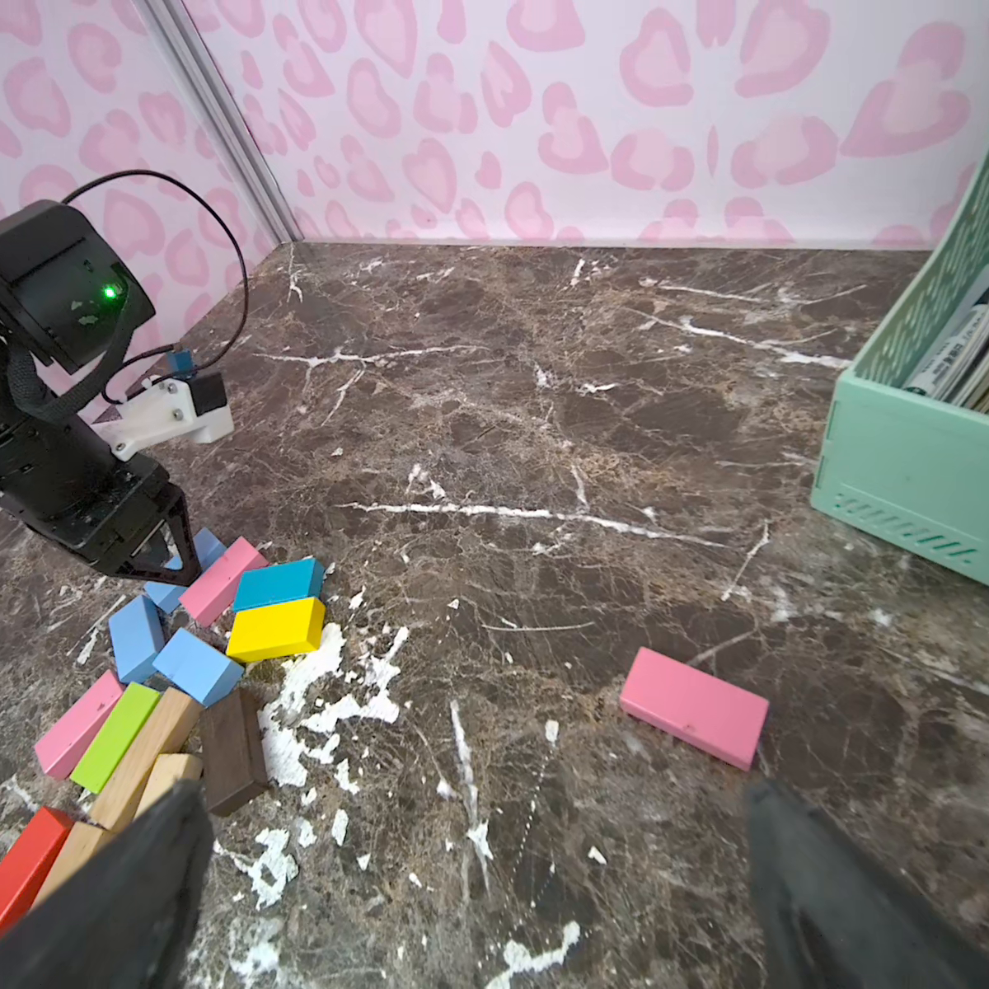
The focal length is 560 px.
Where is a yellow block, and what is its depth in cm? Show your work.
Position in the image: (278, 630)
Opposite edges: (229, 640), (322, 622)
Span in pixels = sqrt((322 - 229)**2 + (640 - 622)**2) = 95 px
Real span ~ 6.5 cm
Depth = focal length * real span / span in pixels = 560 * 6.5 / 95 = 38.3 cm
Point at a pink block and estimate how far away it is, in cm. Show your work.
Position in the image: (680, 698)
Opposite edges: (681, 739), (708, 675)
Span in pixels = sqrt((708 - 681)**2 + (739 - 675)**2) = 69 px
Real span ~ 3.1 cm
Depth = focal length * real span / span in pixels = 560 * 3.1 / 69 = 25.2 cm
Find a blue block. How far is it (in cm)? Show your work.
Position in the image: (290, 582)
Opposite edges: (237, 592), (324, 575)
Span in pixels = sqrt((324 - 237)**2 + (592 - 575)**2) = 89 px
Real span ~ 6.5 cm
Depth = focal length * real span / span in pixels = 560 * 6.5 / 89 = 40.9 cm
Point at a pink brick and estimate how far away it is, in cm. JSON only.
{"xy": [208, 599], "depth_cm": 40.0}
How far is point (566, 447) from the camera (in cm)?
39.8
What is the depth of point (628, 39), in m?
0.442
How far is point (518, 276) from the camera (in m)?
0.550
